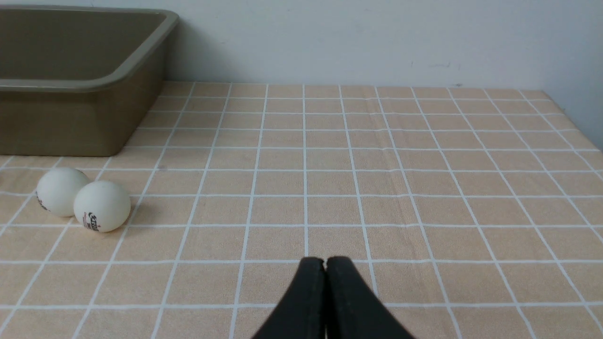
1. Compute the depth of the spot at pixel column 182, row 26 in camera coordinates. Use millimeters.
544mm.
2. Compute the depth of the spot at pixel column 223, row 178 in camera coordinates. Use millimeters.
406mm.
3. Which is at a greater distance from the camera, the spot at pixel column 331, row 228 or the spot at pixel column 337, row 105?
The spot at pixel column 337, row 105.
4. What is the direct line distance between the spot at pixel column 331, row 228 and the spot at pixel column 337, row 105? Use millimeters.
220mm.
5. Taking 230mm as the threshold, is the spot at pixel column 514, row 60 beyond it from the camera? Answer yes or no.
Yes.
